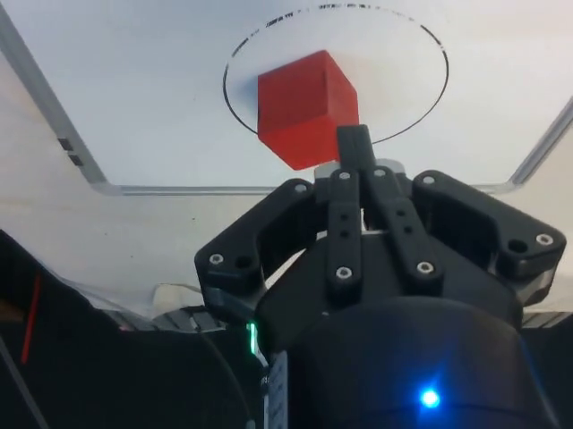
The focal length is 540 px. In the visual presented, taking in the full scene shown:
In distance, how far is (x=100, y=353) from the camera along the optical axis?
1036 millimetres

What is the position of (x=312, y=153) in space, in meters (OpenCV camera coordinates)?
(0.016, -0.046, 0.353)

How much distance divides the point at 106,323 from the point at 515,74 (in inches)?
35.51

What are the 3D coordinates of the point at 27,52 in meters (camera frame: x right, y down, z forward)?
(-0.164, -0.108, 0.346)

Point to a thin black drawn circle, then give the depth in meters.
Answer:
(238, 111), 0.395 meters

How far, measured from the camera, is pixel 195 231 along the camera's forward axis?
2.042ft

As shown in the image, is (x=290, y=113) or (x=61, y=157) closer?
(x=290, y=113)

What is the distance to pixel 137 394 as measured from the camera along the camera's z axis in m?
0.997

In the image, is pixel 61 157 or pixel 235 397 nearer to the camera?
pixel 61 157

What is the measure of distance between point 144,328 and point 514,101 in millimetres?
823

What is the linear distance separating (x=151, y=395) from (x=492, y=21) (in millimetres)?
879

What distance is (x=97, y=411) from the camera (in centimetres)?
99.2

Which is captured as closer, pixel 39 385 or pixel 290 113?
pixel 290 113

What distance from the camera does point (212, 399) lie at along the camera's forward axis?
97.9 centimetres

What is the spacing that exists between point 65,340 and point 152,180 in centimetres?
68.9

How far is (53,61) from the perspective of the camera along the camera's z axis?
352 mm

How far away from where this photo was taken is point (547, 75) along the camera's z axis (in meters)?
0.363

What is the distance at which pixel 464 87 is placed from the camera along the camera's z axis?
0.374m

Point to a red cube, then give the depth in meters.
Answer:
[307, 105], 0.326 meters
